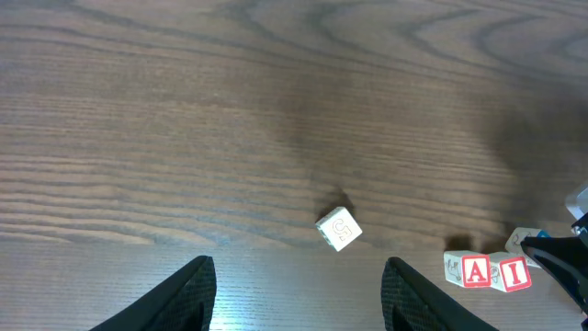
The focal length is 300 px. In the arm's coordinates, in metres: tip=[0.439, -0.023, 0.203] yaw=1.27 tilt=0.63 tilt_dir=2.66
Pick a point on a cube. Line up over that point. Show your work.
Cube: pixel (509, 270)
Where the gripper would land: (268, 232)
Offset right in the picture ≈ 0.237 m
Offset up in the picture ≈ -0.036 m
Picture right, in the arm's axes = (cos(yaw), sin(yaw)) = (cos(1.27), sin(1.27)) = (0.296, 0.955)
Picture up, in the arm's axes = (-sin(yaw), cos(yaw)) = (-0.955, 0.296)
Move = offset right × picture right + offset up × picture up = 0.237 × (0.296, 0.955) + (-0.036) × (-0.955, 0.296) = (0.105, 0.216) m
New position = tip + move = (0.439, -0.023) + (0.105, 0.216) = (0.544, 0.193) m
Length of the move = √(0.105² + 0.216²) = 0.240 m
Lined up already (within 0.02 m)? 0.240 ≥ 0.02, so no
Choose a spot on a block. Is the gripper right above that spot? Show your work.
Block: pixel (337, 226)
Where the gripper would land: (268, 232)
Offset right in the picture ≈ 0.063 m
Offset up in the picture ≈ 0.007 m
Picture right, in the arm's axes = (cos(yaw), sin(yaw)) = (cos(1.27), sin(1.27)) = (0.296, 0.955)
Picture up, in the arm's axes = (-sin(yaw), cos(yaw)) = (-0.955, 0.296)
Move = offset right × picture right + offset up × picture up = 0.063 × (0.296, 0.955) + 0.007 × (-0.955, 0.296) = (0.012, 0.062) m
New position = tip + move = (0.439, -0.023) + (0.012, 0.062) = (0.451, 0.039) m
Length of the move = √(0.012² + 0.062²) = 0.063 m
Lined up (within 0.02 m)? 0.063 ≥ 0.02, so no
